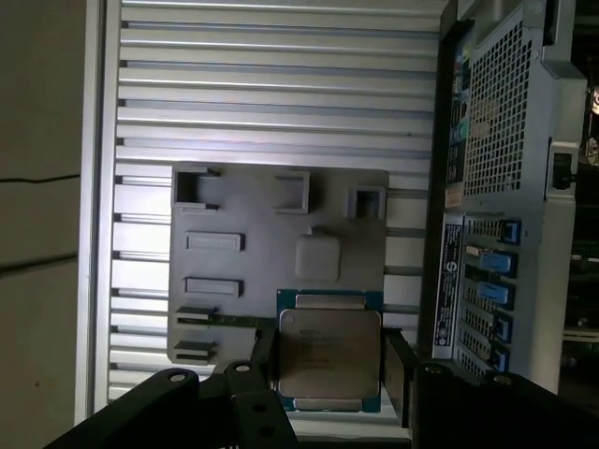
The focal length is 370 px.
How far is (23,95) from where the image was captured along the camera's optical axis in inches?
48.03

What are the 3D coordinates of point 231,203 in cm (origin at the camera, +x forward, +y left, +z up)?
(37.5, 7.0, 2.6)

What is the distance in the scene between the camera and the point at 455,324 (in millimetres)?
356

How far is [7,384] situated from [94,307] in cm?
129.8

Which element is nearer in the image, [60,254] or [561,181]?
[561,181]

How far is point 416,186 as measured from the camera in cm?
37.3

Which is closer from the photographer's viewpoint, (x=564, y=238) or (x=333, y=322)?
(x=333, y=322)

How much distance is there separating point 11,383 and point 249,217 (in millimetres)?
1447

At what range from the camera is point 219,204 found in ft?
1.231

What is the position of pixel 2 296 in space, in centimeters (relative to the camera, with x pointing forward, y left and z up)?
(125.9, 102.6, -23.1)

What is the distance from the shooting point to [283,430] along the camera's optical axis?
0.081 meters

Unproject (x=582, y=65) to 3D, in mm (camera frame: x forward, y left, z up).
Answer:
(341, -263, 153)

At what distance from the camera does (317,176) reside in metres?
0.372

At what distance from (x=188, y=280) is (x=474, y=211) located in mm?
271

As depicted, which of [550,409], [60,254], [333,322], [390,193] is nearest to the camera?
[550,409]

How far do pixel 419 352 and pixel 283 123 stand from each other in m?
0.267

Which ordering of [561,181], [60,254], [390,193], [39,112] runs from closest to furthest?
1. [561,181]
2. [390,193]
3. [60,254]
4. [39,112]

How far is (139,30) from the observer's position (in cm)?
37.7

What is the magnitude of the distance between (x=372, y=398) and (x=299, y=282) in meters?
0.217

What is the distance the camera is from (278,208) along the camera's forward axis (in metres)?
0.373

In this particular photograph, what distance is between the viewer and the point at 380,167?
37.4cm

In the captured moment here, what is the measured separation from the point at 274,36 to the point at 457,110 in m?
0.194

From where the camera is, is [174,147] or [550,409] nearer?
[550,409]
